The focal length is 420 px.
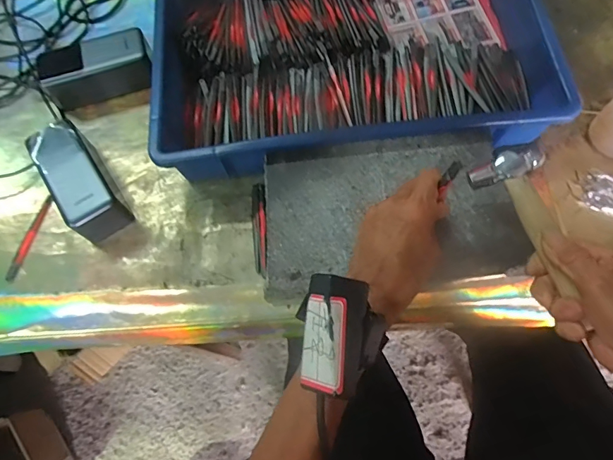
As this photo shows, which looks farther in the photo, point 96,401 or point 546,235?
point 96,401

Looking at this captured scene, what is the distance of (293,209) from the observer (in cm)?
40.0

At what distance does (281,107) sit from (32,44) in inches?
13.61

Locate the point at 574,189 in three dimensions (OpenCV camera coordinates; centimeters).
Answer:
(29.2, -4.4, 45.3)

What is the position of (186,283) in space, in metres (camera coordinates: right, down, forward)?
(-0.125, 0.056, 0.435)

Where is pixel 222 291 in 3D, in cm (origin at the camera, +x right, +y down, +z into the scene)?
(-8.7, 6.4, 43.4)

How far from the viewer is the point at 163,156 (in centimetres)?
40.8

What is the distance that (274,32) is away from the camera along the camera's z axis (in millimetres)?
497

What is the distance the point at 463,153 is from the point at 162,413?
0.81 metres

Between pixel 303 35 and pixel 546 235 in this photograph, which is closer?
pixel 546 235

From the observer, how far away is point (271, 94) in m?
0.48

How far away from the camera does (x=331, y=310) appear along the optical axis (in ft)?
0.80

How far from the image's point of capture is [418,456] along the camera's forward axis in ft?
1.46

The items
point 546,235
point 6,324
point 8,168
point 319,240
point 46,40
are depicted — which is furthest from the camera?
point 46,40

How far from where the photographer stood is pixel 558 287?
0.32m

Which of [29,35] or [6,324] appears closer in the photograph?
[6,324]

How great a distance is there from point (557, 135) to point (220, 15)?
0.42 metres

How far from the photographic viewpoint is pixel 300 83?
0.48m

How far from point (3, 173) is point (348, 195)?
403 millimetres

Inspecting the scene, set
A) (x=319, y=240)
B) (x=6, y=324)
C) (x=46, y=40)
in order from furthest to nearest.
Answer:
1. (x=46, y=40)
2. (x=6, y=324)
3. (x=319, y=240)

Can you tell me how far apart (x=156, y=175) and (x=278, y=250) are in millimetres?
194

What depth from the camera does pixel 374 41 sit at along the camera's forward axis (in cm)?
50.9

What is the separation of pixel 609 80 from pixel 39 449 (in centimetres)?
106.5
